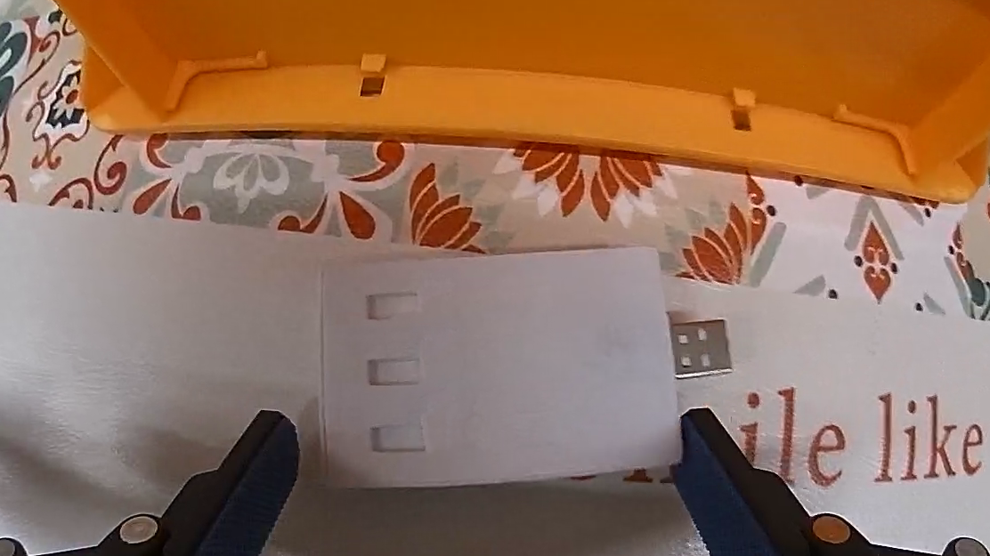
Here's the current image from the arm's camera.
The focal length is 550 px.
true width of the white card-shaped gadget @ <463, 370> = 5 cm.
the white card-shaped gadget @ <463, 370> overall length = 7 cm.
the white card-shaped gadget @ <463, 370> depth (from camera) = 11 cm.
